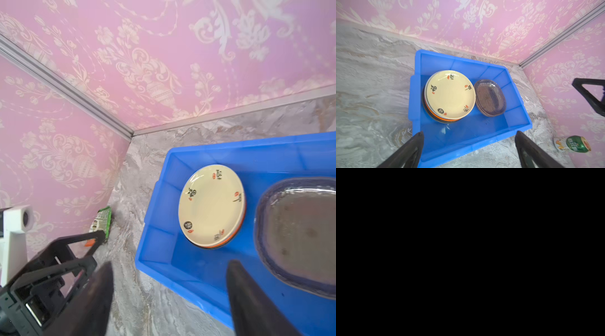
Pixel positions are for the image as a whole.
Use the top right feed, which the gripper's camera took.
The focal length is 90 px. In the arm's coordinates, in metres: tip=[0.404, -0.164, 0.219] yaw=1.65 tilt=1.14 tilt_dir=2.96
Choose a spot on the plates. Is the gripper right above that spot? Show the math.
Plates: pixel (449, 94)
Where the gripper would land: (429, 146)
Gap right in the image ≈ 0.027 m
Gap up in the image ≈ 0.133 m
Image right, in the arm's axes = (cos(yaw), sin(yaw)) = (cos(1.65), sin(1.65)) = (-0.079, 0.997)
Image up, in the arm's axes = (-sin(yaw), cos(yaw)) = (-0.997, -0.079)
Move = gap right × image right + gap up × image up = 0.027 × (-0.079, 0.997) + 0.133 × (-0.997, -0.079) = (-0.135, 0.016) m
New position = tip + move = (0.404, -0.164) + (-0.135, 0.016) = (0.269, -0.148) m
Distance to move = √((-0.135)² + 0.016²) = 0.136 m
Lined up (within 0.02 m)? 0.136 ≥ 0.02, so no
